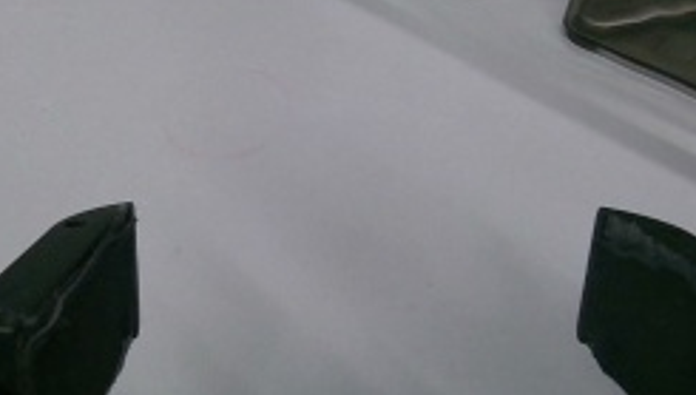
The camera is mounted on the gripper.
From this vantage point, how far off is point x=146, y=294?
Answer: About 150 millimeters.
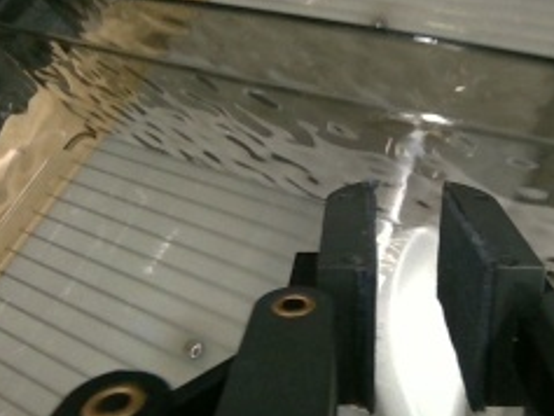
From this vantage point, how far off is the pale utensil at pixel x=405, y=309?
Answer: About 183 millimeters.
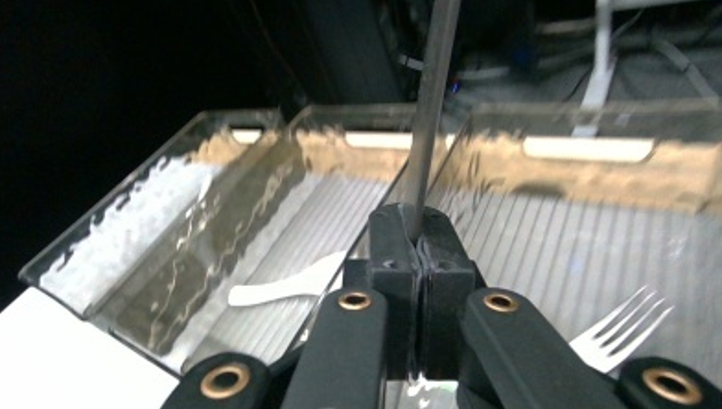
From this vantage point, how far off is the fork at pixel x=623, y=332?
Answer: About 232 millimeters.
